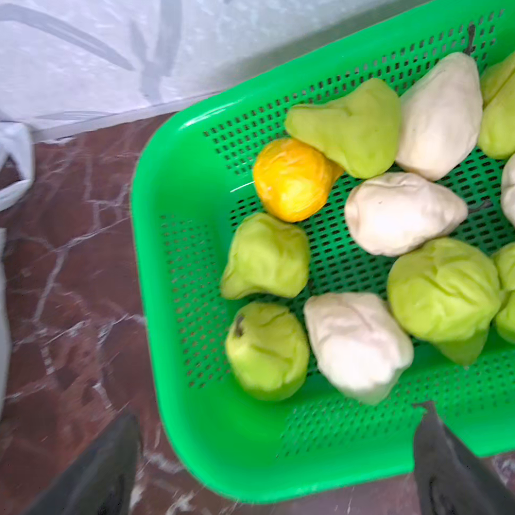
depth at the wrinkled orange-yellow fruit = 29 cm
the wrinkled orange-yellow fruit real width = 7 cm
